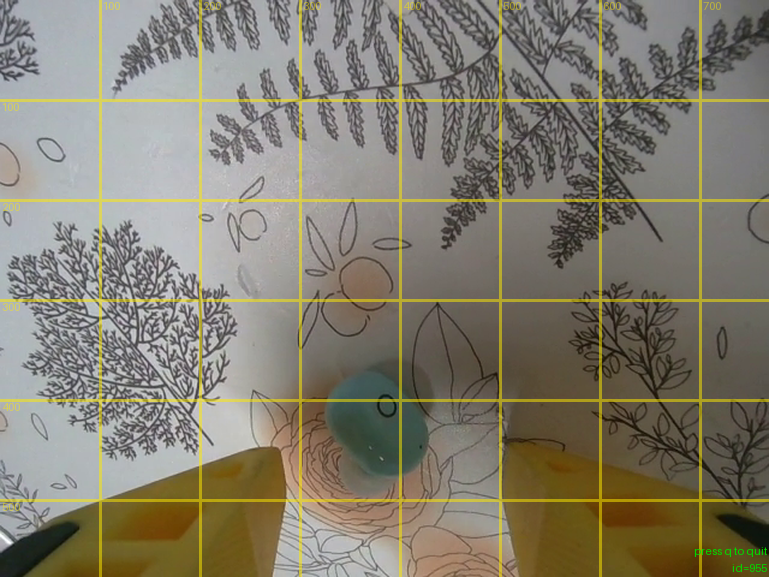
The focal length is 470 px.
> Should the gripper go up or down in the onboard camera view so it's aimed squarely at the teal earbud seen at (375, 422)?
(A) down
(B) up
B
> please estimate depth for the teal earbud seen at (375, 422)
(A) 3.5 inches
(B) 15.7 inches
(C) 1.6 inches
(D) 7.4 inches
A
